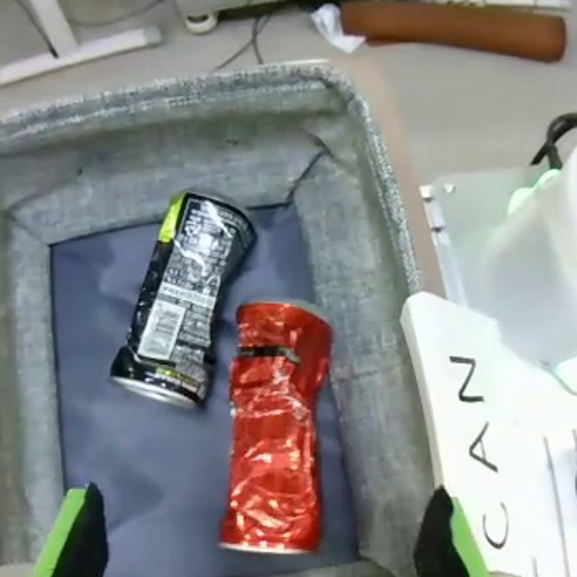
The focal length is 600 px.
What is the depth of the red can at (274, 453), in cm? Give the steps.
Real size: about 12.5 cm
Edges: (269, 551), (284, 302)
Size in pixels = sqrt((284 - 269)^2 + (551 - 302)^2) = 249 px
Depth = focal length * real size / size in pixels = 600 * 12.5 / 249 = 30.1 cm
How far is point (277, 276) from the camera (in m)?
0.345
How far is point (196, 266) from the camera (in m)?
0.321
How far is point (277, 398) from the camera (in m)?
0.298
